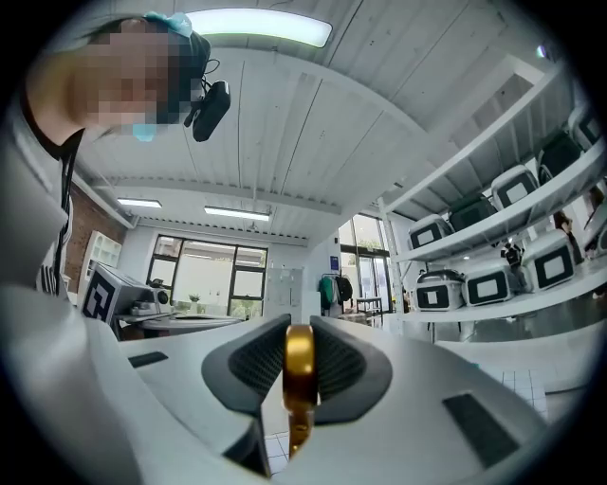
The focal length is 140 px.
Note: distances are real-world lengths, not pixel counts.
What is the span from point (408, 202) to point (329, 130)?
114.9 centimetres

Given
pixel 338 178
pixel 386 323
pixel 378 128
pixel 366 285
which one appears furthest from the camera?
pixel 366 285

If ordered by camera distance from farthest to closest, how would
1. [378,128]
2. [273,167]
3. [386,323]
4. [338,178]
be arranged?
[386,323]
[338,178]
[273,167]
[378,128]

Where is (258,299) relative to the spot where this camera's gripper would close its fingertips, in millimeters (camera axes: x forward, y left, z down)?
(3308, 1126, 1417)

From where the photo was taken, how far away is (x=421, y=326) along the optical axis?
222.1 centimetres

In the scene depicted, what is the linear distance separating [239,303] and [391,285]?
4.51 metres

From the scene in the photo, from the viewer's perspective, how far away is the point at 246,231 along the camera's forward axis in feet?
11.88

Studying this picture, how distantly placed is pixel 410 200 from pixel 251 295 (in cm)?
367.7

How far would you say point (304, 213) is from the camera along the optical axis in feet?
9.68

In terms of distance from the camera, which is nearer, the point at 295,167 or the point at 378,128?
the point at 378,128

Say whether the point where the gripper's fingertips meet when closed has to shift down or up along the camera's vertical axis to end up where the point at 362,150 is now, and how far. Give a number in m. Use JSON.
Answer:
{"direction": "up", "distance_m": 1.232}

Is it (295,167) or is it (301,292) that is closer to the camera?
(295,167)

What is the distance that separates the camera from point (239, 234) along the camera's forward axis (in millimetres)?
3544

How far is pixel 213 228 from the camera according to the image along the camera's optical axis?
3.37 metres

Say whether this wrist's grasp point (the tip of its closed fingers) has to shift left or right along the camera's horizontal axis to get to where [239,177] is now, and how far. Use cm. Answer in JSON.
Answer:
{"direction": "left", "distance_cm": 96.8}

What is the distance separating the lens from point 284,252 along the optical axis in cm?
377.3

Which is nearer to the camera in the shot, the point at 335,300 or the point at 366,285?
the point at 335,300

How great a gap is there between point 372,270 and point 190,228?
5.48 meters

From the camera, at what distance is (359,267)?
13.989 feet

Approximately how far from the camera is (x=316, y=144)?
1.53 metres

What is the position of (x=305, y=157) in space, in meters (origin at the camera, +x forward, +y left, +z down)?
(1.716, -0.038, -1.111)

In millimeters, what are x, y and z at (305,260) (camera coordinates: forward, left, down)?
(3825, -79, 507)

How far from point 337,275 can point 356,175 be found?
2.70m

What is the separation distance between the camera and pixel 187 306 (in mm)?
2793

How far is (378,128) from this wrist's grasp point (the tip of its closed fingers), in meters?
1.98

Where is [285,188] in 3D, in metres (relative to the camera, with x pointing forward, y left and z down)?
(2.270, 0.296, -0.882)

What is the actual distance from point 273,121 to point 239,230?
2.87 metres
